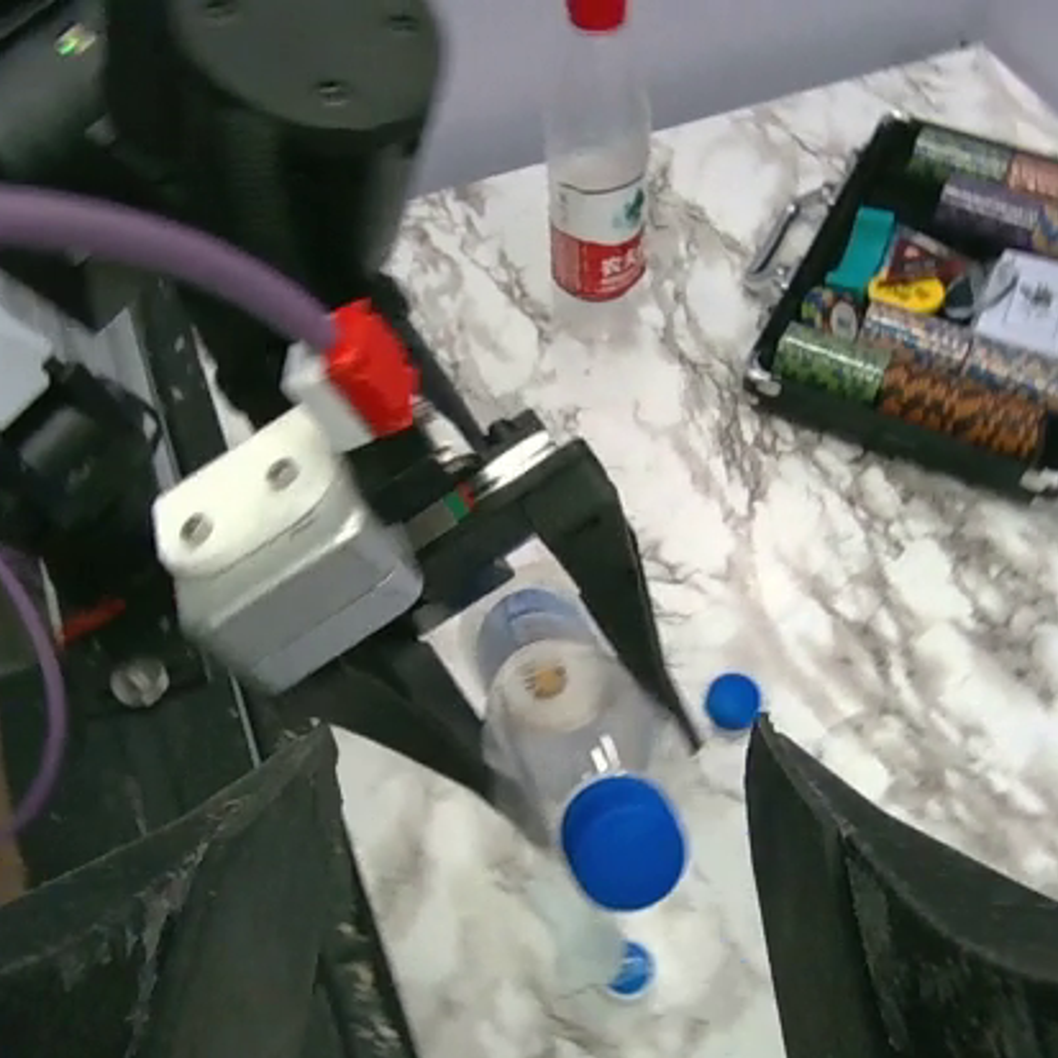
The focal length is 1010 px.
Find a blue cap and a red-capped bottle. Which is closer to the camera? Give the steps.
Blue cap: at (618, 831), depth ~ 24.4 cm
Red-capped bottle: at (595, 126), depth ~ 54.8 cm
Comparison: 24.4 < 54.8
Closer to the camera: blue cap
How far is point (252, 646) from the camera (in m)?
0.19
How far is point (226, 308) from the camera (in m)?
0.26
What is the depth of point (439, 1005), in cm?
47.9
